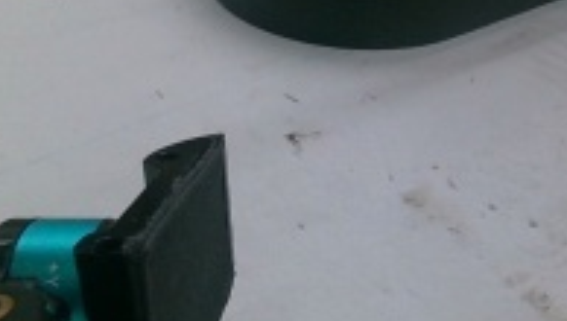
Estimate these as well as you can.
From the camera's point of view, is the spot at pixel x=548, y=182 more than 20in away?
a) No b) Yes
a) No
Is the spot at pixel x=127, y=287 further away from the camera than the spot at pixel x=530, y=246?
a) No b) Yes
a) No
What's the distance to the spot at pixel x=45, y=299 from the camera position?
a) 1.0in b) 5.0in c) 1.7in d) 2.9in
d) 2.9in
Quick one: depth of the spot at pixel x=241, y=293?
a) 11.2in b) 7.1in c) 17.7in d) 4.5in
b) 7.1in
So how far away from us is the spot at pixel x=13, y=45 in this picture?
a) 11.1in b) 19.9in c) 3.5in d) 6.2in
a) 11.1in
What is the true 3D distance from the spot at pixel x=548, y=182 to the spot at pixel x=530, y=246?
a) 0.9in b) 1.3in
b) 1.3in
